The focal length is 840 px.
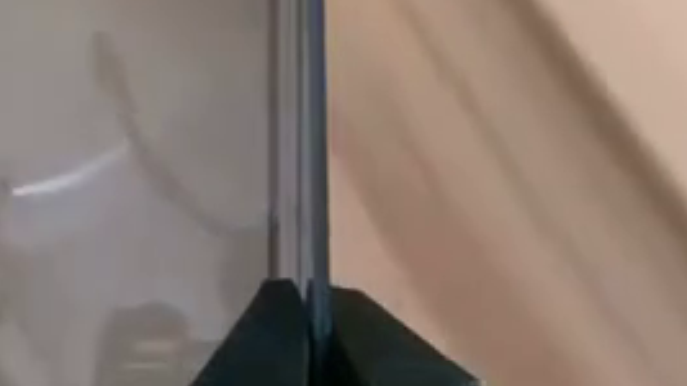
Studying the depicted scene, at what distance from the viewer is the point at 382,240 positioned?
0.924 feet

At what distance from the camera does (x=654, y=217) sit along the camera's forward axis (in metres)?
0.268

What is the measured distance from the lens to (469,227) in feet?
0.910

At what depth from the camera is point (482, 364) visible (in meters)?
0.268

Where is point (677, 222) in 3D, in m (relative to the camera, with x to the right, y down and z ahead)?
(0.100, 0.009, 0.266)

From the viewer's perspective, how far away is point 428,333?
0.881ft

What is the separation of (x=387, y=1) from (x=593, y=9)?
0.079 meters

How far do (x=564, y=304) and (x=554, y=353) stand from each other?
15 millimetres

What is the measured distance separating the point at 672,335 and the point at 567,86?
0.083 metres

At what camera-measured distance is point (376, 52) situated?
29.7 centimetres

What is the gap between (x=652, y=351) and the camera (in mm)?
259

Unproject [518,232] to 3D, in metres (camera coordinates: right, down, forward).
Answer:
(0.054, 0.012, 0.274)

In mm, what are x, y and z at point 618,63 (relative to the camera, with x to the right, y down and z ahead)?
(76, -37, 243)

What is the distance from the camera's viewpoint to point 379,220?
11.17 inches

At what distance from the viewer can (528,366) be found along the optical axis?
264 mm
